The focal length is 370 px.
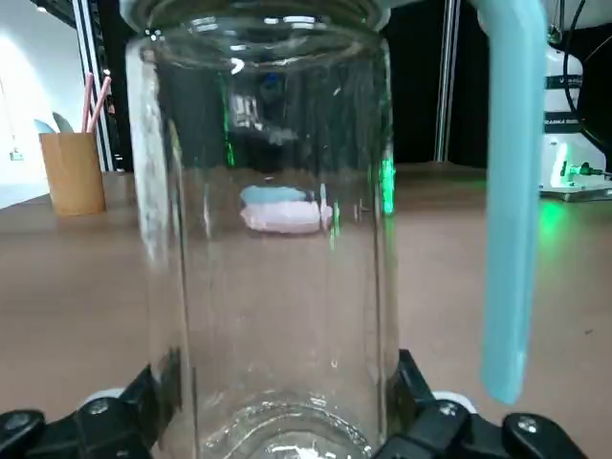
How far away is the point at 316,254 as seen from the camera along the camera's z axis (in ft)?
0.344

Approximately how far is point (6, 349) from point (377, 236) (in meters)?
0.256

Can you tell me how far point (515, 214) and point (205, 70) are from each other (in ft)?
0.265

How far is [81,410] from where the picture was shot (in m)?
0.097

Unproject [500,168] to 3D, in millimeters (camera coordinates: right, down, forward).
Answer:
(45, -15, 85)

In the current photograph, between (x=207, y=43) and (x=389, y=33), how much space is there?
1310 millimetres

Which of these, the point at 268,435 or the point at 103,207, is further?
the point at 103,207

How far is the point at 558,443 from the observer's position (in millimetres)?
84

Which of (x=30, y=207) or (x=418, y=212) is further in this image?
(x=30, y=207)

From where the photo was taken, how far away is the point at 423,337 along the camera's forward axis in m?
0.239

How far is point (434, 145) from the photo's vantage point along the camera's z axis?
1331mm

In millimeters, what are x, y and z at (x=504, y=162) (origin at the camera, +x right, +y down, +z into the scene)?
(45, -17, 84)

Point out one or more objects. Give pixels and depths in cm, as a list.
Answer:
- light-blue strap (512, 191): 8.5 cm

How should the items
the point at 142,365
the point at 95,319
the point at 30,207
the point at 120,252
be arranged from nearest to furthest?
1. the point at 142,365
2. the point at 95,319
3. the point at 120,252
4. the point at 30,207

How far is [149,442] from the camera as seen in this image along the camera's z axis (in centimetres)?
11.0

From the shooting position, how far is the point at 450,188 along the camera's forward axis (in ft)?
2.583

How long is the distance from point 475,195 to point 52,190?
2.427 ft

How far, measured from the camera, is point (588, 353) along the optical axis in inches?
8.53
